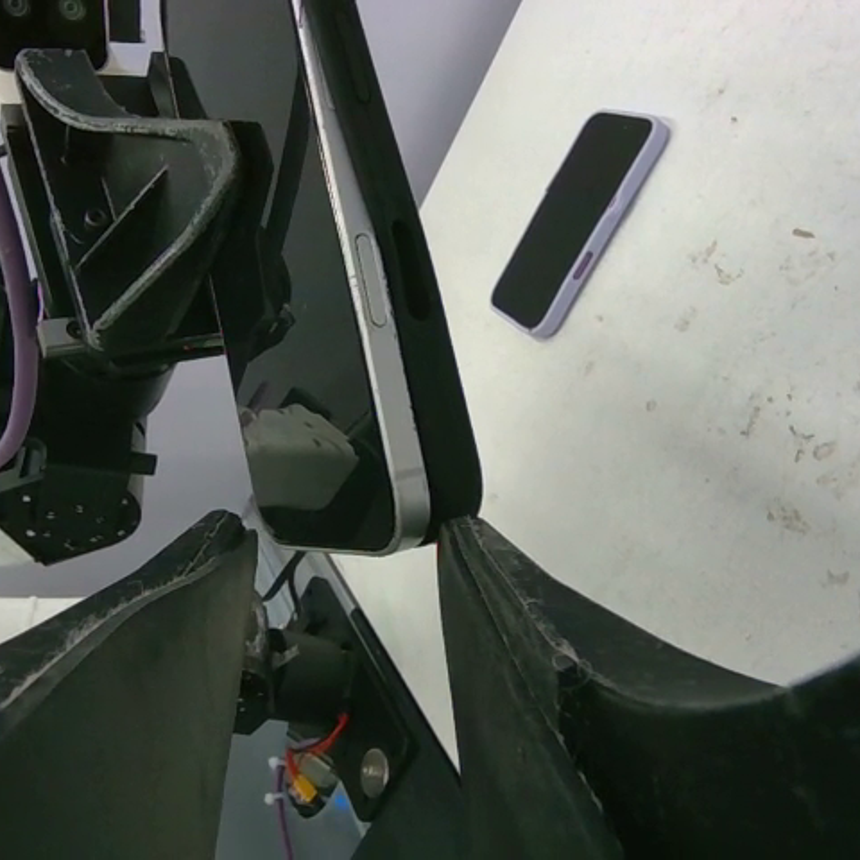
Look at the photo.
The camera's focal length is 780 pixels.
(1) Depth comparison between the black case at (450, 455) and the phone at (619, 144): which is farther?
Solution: the phone
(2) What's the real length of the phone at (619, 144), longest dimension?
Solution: 0.151 meters
